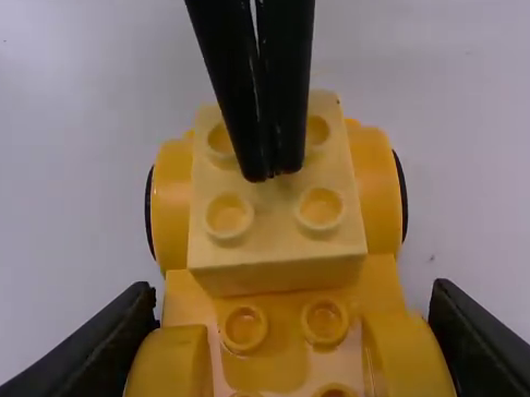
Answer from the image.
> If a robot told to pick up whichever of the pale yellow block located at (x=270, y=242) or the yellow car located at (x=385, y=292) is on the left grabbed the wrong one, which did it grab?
The yellow car.
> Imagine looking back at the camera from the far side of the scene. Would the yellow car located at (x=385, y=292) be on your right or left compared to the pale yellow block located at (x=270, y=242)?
Left.
